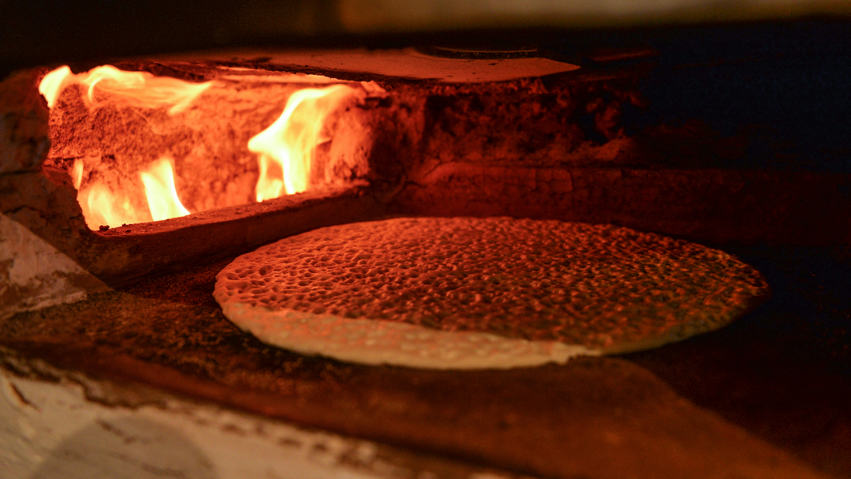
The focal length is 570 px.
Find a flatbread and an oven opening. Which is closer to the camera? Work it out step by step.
Flatbread: pixel (483, 290), depth ~ 30.1 cm
Oven opening: pixel (203, 138), depth ~ 55.6 cm
Compare the depths: 30.1 < 55.6
Closer: flatbread
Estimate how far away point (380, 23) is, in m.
0.208
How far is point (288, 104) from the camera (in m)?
0.530
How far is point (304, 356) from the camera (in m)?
0.249
